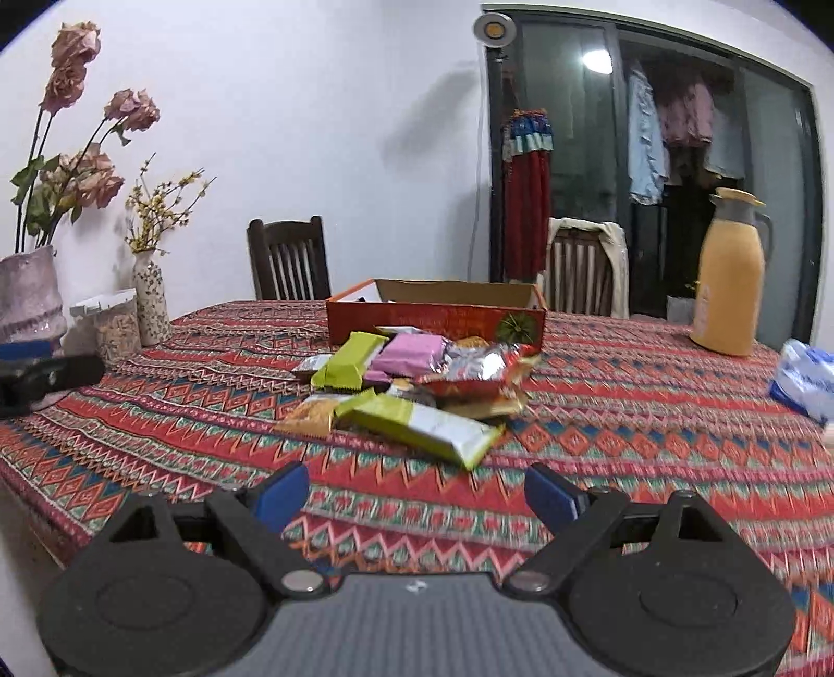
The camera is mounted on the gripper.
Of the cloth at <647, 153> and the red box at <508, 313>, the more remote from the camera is the cloth.
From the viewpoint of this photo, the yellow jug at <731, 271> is 19.5 in away.
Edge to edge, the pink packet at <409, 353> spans 2.9 in.
